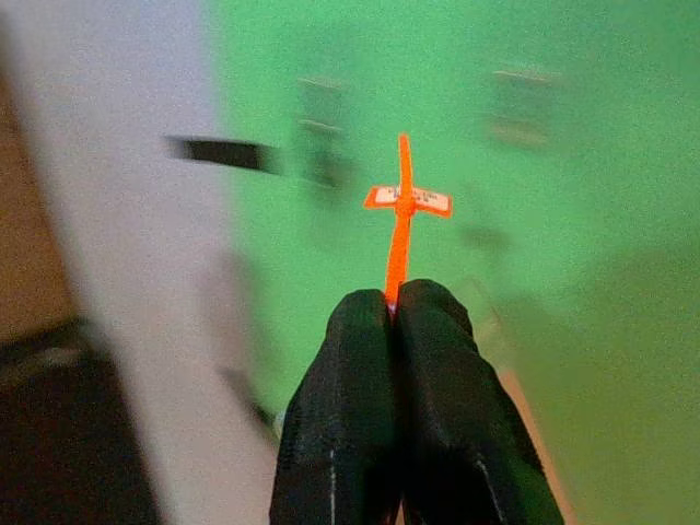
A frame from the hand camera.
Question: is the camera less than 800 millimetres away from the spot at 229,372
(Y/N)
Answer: Y

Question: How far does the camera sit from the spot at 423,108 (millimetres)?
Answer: I'd estimate 171 millimetres.

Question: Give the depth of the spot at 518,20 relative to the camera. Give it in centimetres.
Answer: It's roughly 13.9 centimetres from the lens.

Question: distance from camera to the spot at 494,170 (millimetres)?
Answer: I'd estimate 160 millimetres.

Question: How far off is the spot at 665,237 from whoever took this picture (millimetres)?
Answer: That's 133 millimetres.

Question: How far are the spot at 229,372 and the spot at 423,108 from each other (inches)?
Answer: I get 11.7 inches.

